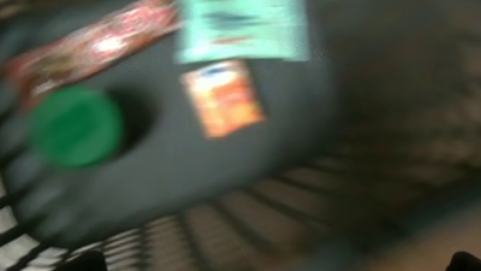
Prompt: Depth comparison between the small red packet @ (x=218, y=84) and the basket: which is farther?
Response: small red packet

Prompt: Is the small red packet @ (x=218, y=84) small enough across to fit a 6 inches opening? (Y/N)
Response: Y

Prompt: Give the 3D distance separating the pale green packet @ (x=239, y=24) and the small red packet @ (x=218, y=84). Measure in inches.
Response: 2.9

